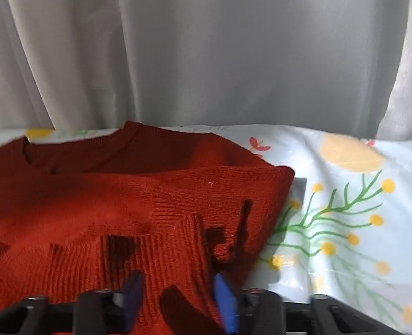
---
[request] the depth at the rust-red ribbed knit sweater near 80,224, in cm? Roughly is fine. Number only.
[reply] 23
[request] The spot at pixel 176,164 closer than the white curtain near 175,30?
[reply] Yes
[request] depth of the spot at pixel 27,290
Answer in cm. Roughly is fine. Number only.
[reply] 14
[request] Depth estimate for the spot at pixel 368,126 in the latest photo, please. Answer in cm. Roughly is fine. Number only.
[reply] 37
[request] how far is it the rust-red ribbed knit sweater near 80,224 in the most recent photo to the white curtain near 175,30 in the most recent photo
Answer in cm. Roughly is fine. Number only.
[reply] 26
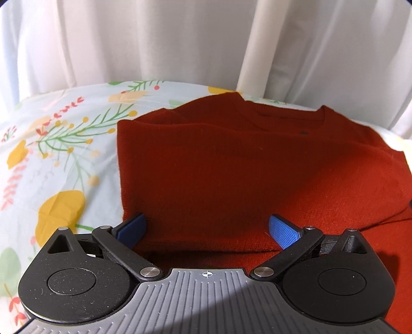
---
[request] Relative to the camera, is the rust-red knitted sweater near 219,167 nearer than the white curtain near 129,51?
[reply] Yes
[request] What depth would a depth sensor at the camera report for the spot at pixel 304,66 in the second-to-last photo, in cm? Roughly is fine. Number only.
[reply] 35
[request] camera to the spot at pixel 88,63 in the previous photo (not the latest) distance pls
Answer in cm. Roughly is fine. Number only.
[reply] 40
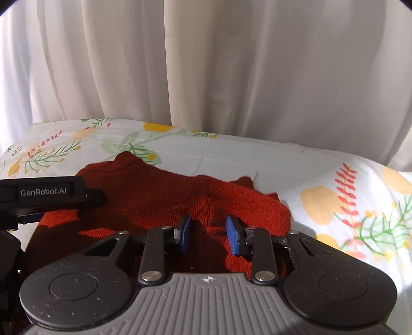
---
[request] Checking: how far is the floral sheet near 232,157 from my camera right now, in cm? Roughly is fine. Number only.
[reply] 28
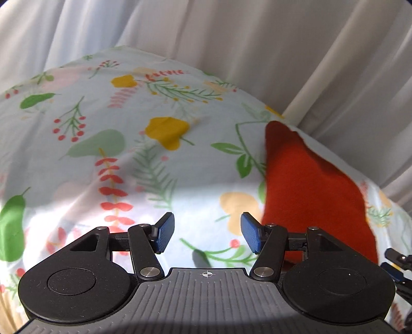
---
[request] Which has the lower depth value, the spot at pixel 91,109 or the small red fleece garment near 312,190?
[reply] small red fleece garment near 312,190
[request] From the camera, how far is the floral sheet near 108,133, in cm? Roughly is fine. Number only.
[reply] 27
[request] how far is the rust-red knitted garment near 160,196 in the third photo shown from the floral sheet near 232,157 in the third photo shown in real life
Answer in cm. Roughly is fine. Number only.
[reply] 14
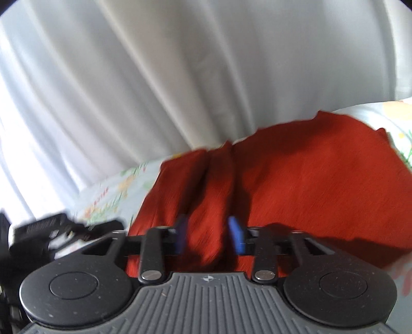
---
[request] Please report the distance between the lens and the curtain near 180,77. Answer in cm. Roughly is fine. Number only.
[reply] 34
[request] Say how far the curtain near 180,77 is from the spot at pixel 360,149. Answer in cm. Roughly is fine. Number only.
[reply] 33
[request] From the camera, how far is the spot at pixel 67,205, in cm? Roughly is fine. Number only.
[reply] 71
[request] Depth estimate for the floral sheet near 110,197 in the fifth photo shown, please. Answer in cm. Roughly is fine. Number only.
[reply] 48
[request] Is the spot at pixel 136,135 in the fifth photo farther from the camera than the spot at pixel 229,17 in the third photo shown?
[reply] Yes
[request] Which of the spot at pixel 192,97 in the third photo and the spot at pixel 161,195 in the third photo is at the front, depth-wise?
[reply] spot at pixel 161,195 in the third photo
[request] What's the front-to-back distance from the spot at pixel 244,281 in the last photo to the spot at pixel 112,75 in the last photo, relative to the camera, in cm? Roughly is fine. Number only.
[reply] 31
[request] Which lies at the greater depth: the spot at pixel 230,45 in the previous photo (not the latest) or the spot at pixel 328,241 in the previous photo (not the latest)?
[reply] spot at pixel 230,45 in the previous photo (not the latest)
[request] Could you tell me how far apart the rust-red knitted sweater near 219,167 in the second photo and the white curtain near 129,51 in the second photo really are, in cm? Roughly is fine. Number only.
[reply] 31
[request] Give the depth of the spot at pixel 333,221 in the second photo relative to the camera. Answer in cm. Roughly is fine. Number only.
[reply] 15
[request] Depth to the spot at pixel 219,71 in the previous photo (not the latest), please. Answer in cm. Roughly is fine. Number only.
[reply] 52
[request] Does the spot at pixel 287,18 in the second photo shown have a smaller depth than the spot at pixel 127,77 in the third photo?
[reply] Yes
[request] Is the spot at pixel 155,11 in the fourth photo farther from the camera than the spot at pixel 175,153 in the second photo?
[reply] Yes
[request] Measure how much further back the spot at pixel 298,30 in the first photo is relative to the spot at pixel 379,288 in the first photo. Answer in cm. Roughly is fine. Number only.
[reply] 15
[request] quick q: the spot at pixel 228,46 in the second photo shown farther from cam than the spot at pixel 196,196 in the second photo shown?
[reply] Yes
